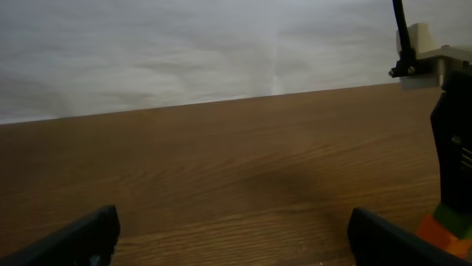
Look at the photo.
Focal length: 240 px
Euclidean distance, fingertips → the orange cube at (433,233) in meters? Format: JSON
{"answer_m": 0.243}
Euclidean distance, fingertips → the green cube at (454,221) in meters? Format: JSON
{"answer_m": 0.232}
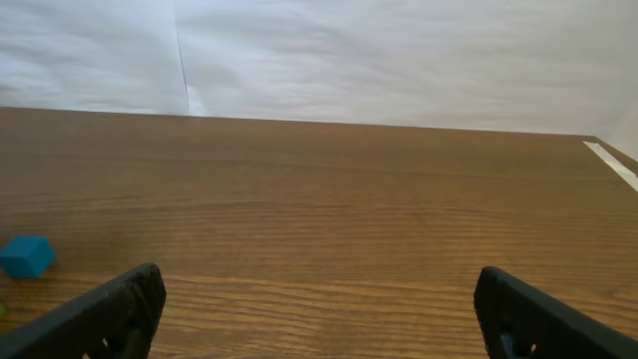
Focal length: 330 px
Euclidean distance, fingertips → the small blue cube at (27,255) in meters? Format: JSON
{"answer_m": 0.323}
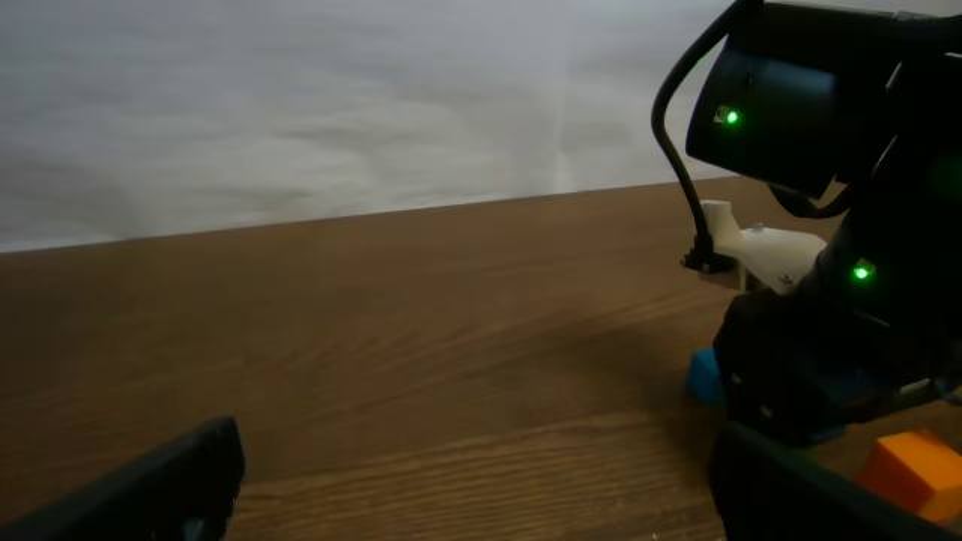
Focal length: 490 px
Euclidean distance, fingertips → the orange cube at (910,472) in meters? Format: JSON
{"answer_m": 0.237}
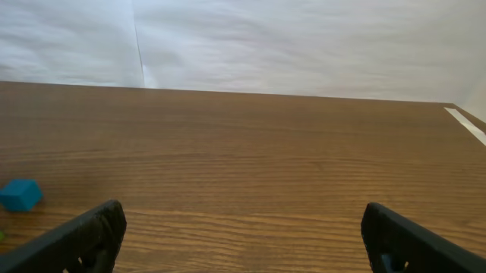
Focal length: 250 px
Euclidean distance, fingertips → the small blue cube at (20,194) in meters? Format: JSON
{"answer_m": 0.322}
